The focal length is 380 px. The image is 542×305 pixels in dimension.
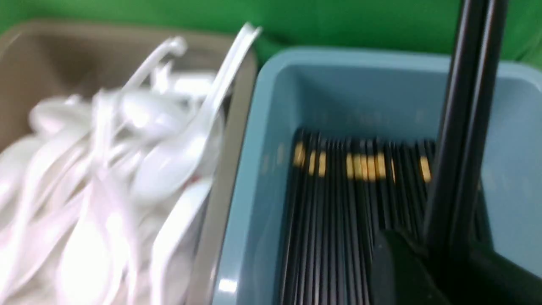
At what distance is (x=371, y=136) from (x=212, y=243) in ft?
0.641

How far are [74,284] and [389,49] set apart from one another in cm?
29.0

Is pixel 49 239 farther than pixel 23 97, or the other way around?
pixel 23 97

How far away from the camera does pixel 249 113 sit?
290 mm

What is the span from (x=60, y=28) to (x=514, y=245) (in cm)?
41.5

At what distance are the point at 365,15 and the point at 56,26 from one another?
264mm

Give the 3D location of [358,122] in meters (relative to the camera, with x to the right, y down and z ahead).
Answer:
(0.073, -0.035, 0.356)

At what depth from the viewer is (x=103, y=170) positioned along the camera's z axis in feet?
0.897

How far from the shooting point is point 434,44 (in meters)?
0.304

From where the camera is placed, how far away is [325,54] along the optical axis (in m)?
0.306

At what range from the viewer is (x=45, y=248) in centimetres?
26.2

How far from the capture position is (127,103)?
0.297 m

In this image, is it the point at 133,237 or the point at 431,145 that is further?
the point at 431,145

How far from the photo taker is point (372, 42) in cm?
31.4

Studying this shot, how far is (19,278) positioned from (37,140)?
0.111 m

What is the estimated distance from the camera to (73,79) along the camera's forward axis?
1.222ft

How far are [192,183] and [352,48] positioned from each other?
173mm

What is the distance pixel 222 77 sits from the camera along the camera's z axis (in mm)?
299

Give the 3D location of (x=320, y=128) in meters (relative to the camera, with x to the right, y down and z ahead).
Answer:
(0.040, -0.030, 0.367)

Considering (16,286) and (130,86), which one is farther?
(130,86)

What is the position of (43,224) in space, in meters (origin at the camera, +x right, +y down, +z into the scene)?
(-0.164, 0.045, 0.269)
